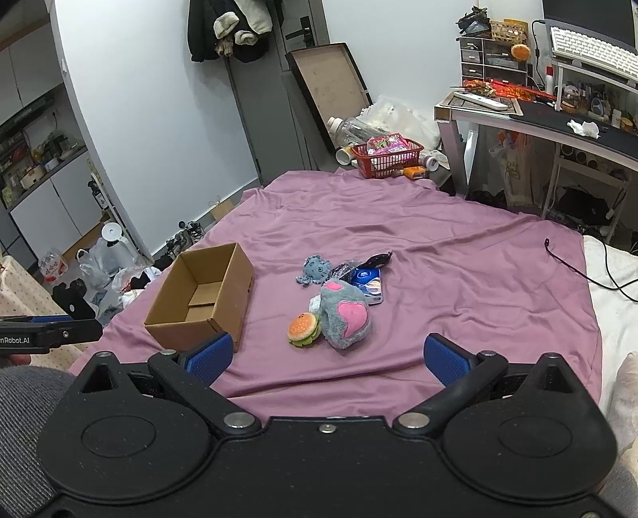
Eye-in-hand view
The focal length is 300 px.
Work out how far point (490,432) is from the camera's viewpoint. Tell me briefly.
Point (490,432) sits about 1.9 inches away.
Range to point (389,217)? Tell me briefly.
The camera is 26.1 inches from point (389,217).
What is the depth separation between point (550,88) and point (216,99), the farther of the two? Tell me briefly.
About 36.4 inches.
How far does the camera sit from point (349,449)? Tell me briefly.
Roughly 1.9 inches.
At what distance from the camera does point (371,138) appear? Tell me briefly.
The depth is 36.0 inches.
